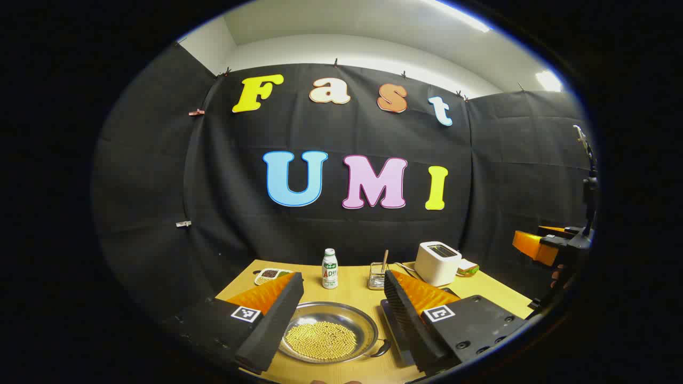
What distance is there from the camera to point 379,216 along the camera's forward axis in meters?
0.920

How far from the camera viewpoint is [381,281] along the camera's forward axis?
60.6 centimetres

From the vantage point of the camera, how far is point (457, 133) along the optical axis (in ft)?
3.067

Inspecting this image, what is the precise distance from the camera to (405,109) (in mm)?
893

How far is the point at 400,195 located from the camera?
0.920m

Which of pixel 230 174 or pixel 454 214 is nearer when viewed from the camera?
pixel 230 174

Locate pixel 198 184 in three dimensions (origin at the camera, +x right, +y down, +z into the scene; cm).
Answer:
(-83.0, -6.8, 72.8)

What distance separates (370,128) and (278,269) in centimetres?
96.0

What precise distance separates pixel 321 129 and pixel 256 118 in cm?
39.1

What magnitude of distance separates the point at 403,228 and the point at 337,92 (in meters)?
0.993

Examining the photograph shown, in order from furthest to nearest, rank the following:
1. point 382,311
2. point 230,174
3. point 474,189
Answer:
point 474,189 → point 230,174 → point 382,311

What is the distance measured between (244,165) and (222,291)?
0.713 metres

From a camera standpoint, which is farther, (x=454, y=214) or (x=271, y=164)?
(x=454, y=214)

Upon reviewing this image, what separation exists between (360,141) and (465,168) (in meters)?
0.775

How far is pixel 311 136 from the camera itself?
852 millimetres

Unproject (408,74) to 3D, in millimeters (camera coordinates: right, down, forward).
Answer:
(486, -995, 873)

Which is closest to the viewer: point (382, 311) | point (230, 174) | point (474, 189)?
point (382, 311)

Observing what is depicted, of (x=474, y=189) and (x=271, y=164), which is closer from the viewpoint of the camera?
(x=271, y=164)

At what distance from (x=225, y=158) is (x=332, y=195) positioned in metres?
0.654

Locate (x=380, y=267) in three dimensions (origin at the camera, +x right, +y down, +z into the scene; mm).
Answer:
(175, 374, 701)

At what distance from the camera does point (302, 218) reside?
0.880 metres

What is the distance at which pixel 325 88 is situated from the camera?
83.5 cm

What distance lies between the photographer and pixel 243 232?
0.798 meters
